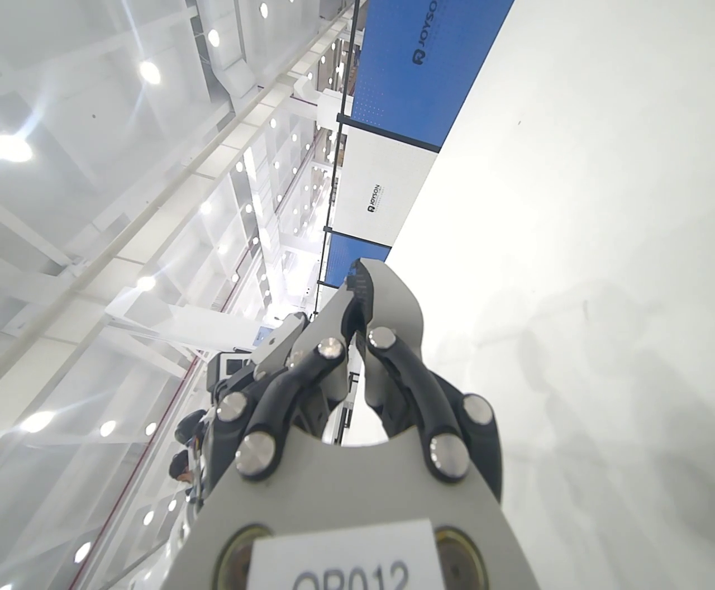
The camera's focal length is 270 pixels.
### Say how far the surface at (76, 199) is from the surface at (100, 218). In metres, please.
0.40 meters

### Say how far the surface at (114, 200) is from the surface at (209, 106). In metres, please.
2.59 meters

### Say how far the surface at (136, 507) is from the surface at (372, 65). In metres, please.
7.78 meters

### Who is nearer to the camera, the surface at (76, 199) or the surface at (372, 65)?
the surface at (372, 65)

